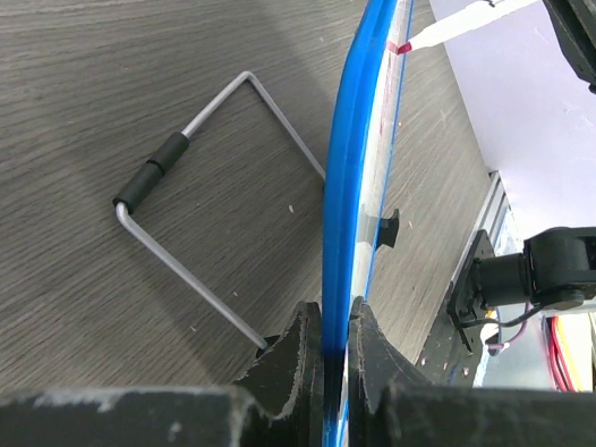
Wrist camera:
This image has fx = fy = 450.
(1) tcp to the marker at (473, 14) along the approach axis, how far
Give it in inches.
Solution: The marker at (473, 14) is 4.6 inches ahead.
(2) The marker at (473, 14) is to the right of the end effector, true? Return a boolean.
Solution: true
(3) Work out how far left or right the board at (369, 87) is from the claw. Give it in inches.
Solution: Best guess: 0.4 inches to the right.
(4) How far must you still advance to be level with the board at (369, 87) in inches?
Solution: About 0.2 inches along the axis.
